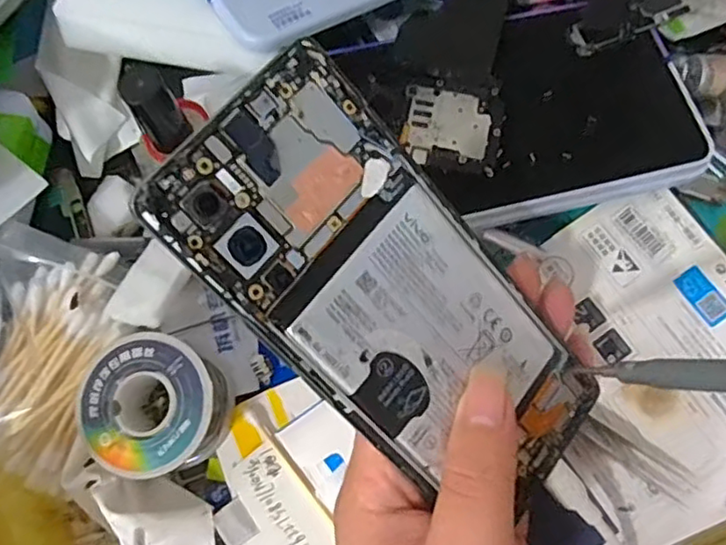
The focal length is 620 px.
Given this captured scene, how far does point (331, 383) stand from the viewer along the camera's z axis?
0.611 feet

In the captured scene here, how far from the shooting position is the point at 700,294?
27.7 cm

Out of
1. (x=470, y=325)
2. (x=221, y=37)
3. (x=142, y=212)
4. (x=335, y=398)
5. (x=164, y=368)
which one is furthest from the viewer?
(x=221, y=37)

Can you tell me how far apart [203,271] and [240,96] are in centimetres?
5.0

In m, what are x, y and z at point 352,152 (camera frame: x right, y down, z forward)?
(-0.003, -0.037, 0.191)

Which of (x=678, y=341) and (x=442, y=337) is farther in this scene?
(x=678, y=341)

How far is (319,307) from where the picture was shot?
0.603 feet

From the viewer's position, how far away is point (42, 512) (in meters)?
0.252

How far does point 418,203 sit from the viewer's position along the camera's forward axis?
0.199 m

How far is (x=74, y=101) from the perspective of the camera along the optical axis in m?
0.283

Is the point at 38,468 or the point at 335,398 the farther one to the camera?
the point at 38,468

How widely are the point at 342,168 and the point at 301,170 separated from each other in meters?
0.013

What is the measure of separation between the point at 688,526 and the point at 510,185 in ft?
0.510

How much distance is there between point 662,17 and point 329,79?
7.63 inches

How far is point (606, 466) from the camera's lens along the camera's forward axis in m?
0.259

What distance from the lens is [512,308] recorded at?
0.710 ft

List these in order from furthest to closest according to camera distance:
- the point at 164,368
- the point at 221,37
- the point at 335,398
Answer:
the point at 221,37
the point at 164,368
the point at 335,398

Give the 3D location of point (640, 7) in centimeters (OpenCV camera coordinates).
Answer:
(13.1, -12.5, 29.9)

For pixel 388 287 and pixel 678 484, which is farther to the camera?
pixel 678 484

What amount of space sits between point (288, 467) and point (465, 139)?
16.1 centimetres

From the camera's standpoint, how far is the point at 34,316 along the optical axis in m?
0.251

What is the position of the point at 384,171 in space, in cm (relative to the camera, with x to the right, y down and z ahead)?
(0.6, -3.1, 19.5)

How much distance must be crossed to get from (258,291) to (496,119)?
15.9cm
